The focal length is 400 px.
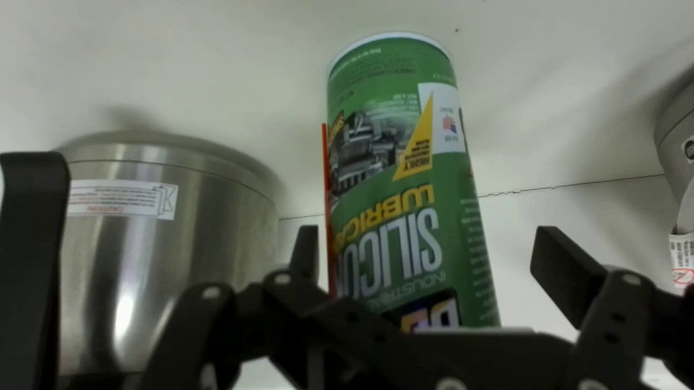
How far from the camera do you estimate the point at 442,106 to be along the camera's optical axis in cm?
16.5

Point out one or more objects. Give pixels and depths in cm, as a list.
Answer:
- spray can [398,179]: 14.8 cm

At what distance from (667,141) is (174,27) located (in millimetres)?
267

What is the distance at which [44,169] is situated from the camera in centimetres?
15.0

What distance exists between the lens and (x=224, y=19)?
0.165 meters

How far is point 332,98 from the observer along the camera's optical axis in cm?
18.4

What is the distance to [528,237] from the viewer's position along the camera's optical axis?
0.344 metres

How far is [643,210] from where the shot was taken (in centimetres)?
33.3

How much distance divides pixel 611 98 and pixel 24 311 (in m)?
0.298

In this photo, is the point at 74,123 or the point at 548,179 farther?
the point at 548,179

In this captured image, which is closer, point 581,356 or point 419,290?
point 581,356

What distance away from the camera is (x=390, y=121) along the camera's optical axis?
158mm

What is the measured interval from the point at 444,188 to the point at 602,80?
13.6 cm

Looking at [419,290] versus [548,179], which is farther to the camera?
[548,179]

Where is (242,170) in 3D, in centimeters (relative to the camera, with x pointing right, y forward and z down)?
(-6.8, 25.3, -1.7)

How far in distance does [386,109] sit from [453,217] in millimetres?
52

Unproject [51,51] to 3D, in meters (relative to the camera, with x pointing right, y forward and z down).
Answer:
(-0.133, 0.177, -0.065)

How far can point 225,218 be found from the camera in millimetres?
234
